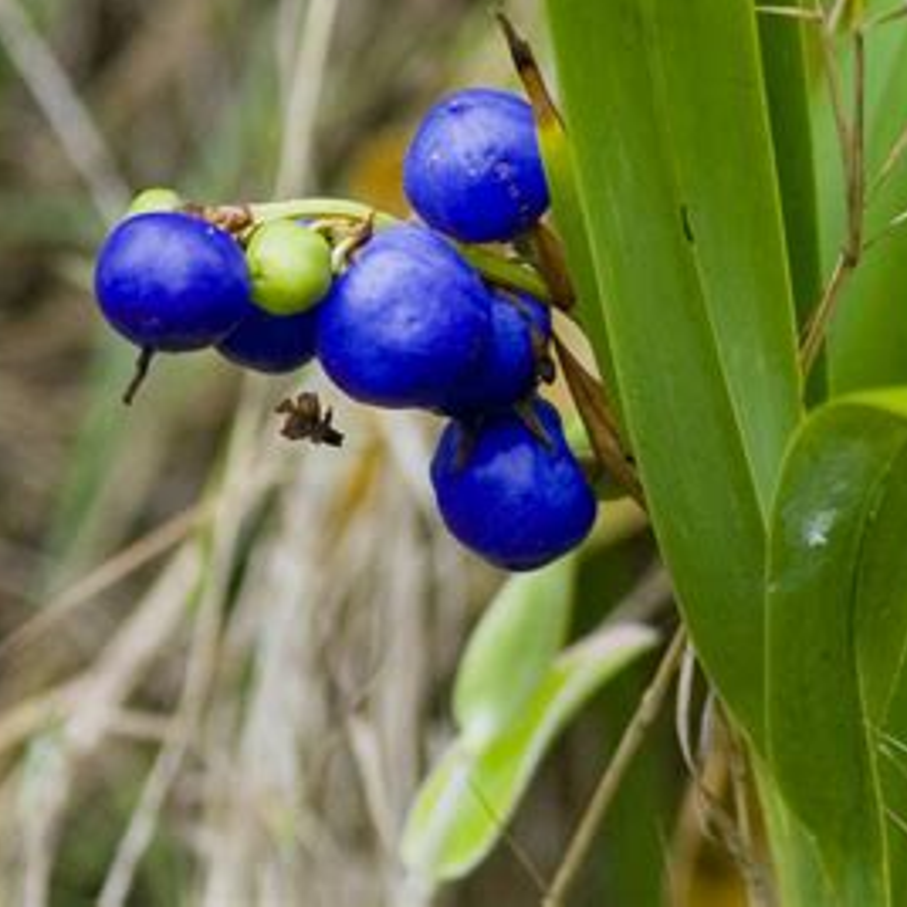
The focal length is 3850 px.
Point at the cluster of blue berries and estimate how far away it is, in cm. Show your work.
Position in the image: (387, 316)
Edges: (143, 194), (593, 495)
Span in pixels = √((593 − 143)² + (495 − 194)²) = 541 px
Physical span ≈ 2.9 cm
Distance = focal length × physical span / span in pixels = 3850 × 2.9 / 541 = 20.6 cm
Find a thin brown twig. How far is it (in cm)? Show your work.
Position in the image: (851, 204)
Edges: (807, 373), (857, 32)
Span in pixels = √((857 − 807)² + (373 − 32)²) = 345 px
Physical span ≈ 2.1 cm
Distance = focal length × physical span / span in pixels = 3850 × 2.1 / 345 = 23.4 cm
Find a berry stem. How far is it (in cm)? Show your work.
Position in the image: (384, 221)
Edges: (252, 204), (546, 285)
Span in pixels = √((546 − 252)² + (285 − 204)²) = 305 px
Physical span ≈ 1.7 cm
Distance = focal length × physical span / span in pixels = 3850 × 1.7 / 305 = 21.5 cm
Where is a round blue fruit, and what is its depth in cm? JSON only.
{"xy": [404, 319], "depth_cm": 20.3}
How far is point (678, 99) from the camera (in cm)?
21.5
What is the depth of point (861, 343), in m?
0.245
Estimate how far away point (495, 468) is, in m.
0.213
